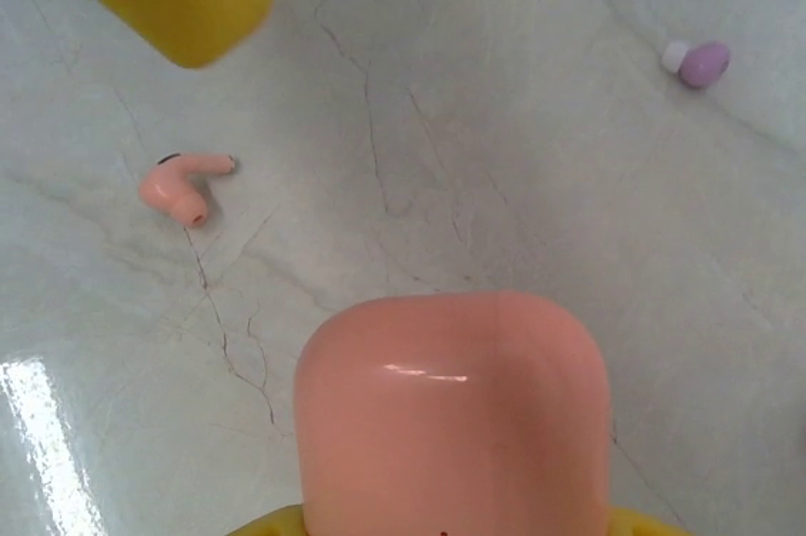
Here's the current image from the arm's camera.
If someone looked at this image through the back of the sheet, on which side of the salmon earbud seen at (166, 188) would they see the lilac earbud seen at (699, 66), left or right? left
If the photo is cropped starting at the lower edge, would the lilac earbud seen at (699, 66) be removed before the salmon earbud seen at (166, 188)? no
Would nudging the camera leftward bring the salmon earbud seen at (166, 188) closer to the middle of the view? yes
